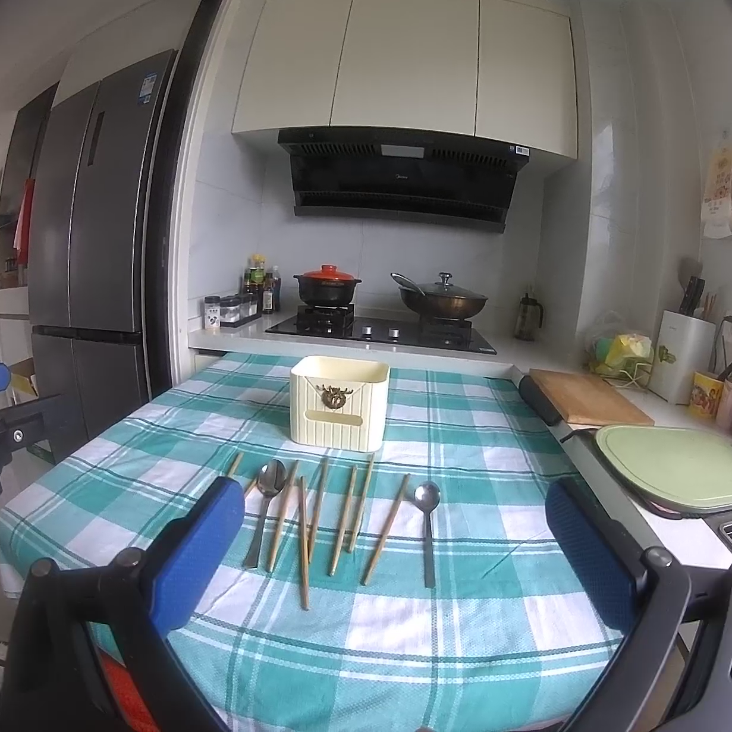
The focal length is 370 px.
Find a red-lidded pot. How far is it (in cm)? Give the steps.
Pixel: (328, 287)
Endpoints: (298, 285), (355, 285)
Size in pixels = 355 - 298 = 57 px
Real size ≈ 20.7 cm
Distance = focal length * real size / size in pixels = 370 * 20.7 / 57 = 134.4 cm
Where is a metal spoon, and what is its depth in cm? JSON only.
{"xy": [272, 473], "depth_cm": 48.4}
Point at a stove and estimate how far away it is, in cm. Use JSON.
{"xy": [311, 322], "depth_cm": 126.7}
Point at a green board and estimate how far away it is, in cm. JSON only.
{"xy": [688, 470], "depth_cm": 43.8}
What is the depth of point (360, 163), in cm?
124.0
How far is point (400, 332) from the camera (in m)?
1.303
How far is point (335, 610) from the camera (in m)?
0.294
